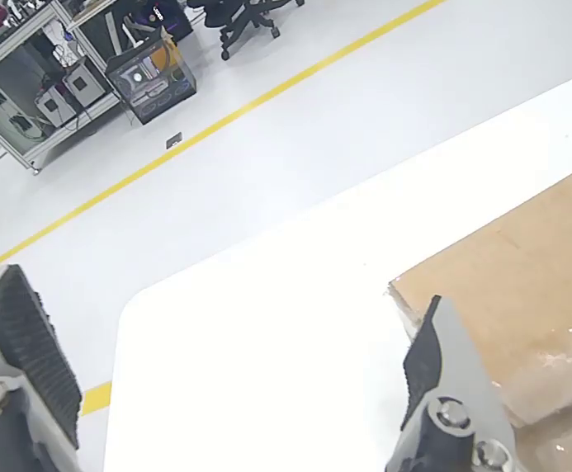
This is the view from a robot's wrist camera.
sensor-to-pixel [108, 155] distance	9 ft
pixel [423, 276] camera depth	1 ft
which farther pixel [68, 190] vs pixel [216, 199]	Pixel [68, 190]
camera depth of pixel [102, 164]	9 ft
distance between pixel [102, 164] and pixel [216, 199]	4 ft
